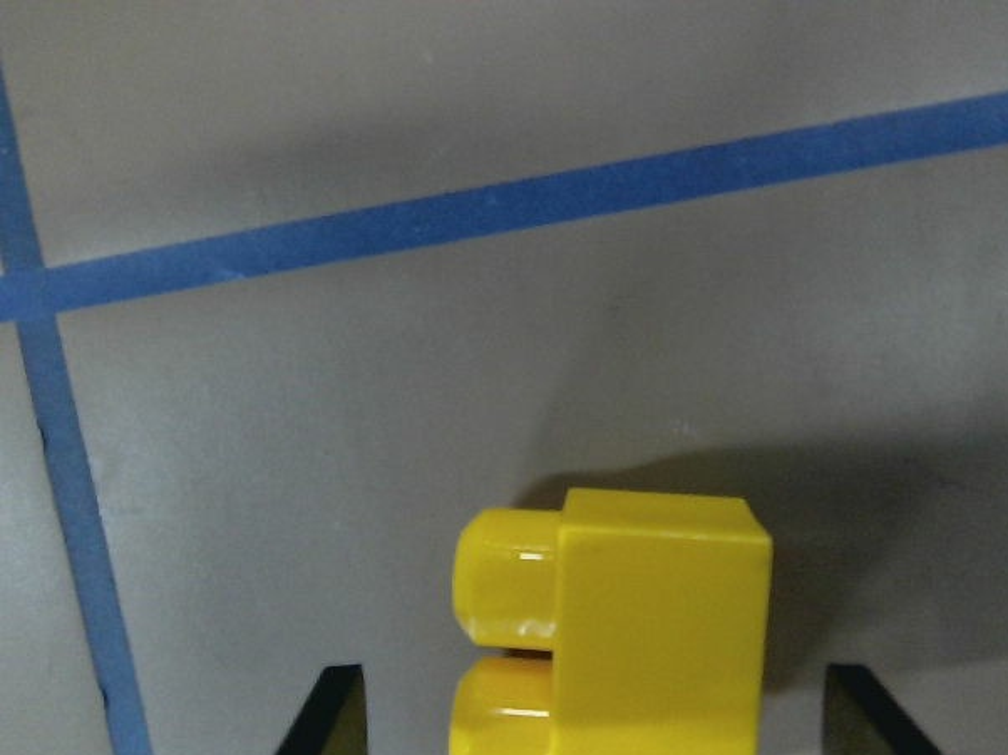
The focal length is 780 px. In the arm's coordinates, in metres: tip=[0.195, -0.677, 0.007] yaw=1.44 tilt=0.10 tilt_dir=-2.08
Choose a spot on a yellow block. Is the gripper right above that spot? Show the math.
Yellow block: at (642, 590)
Spot straight below the gripper: (600, 683)
Gap right in the image ≈ 0.008 m
Gap up in the image ≈ 0.026 m
Image right, in the arm's axes = (cos(yaw), sin(yaw)) = (cos(1.44), sin(1.44)) = (0.130, 0.991)
Image up, in the arm's axes = (-sin(yaw), cos(yaw)) = (-0.991, 0.130)
Move = gap right × image right + gap up × image up = 0.008 × (0.130, 0.991) + 0.026 × (-0.991, 0.130) = (-0.025, 0.011) m
Goal = tip + move = (0.195, -0.677) + (-0.025, 0.011) = (0.170, -0.666) m
Distance to move = √((-0.025)² + 0.011²) = 0.027 m
Lined up (within 0.02 m)? 0.027 ≥ 0.02, so no
